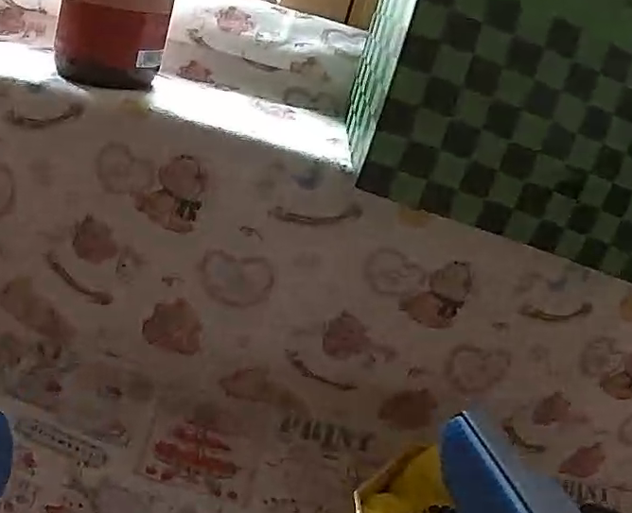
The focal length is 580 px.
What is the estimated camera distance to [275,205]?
0.257m

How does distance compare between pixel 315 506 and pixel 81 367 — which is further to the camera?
pixel 81 367

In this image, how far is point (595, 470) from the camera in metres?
0.329

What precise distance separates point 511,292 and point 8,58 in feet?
0.934

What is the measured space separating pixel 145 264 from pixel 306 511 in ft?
0.462

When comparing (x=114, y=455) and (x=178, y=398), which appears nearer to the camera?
(x=114, y=455)

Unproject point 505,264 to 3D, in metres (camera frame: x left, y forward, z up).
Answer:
(-0.091, 0.268, -0.004)

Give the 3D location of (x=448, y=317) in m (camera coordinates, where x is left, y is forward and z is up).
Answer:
(-0.066, 0.281, -0.030)

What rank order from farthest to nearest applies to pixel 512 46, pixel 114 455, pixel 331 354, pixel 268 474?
pixel 331 354 → pixel 268 474 → pixel 114 455 → pixel 512 46

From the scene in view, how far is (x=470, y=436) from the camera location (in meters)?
0.102

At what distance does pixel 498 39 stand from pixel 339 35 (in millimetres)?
163

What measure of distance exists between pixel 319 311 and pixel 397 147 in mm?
94

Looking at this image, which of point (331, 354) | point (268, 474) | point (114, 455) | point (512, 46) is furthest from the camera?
point (331, 354)

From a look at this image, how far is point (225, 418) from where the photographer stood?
29.0 centimetres

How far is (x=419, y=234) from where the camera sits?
26.3 cm

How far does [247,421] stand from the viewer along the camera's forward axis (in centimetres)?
29.3

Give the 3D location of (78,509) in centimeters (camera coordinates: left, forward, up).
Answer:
(9.5, 20.9, -10.6)

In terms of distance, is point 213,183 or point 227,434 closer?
point 213,183

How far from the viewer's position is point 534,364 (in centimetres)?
29.3

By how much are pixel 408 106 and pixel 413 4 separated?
0.039 m

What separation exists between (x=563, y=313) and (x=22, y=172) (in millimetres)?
277

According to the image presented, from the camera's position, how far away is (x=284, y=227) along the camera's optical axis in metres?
0.262

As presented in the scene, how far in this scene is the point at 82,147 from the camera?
0.246 meters
